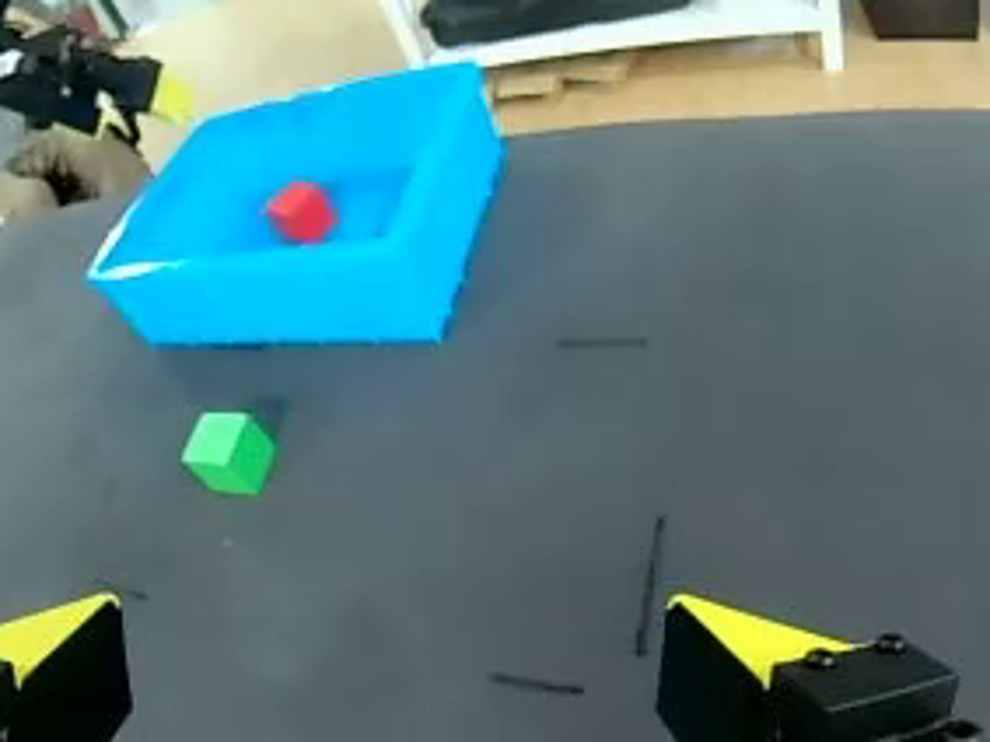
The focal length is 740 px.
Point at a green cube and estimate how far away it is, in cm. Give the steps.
Position in the image: (225, 453)
Edges: (183, 453), (274, 453)
Apparent span = 274 - 183 = 91 px
True span ~ 4.7 cm
Depth = focal length * true span / apparent span = 740 * 4.7 / 91 = 38.2 cm
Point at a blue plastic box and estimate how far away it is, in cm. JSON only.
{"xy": [393, 267], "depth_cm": 34.4}
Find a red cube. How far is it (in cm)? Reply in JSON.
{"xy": [299, 208], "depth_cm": 46.1}
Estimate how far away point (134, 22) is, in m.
3.92
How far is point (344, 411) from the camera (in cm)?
37.9
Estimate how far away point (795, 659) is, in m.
0.08
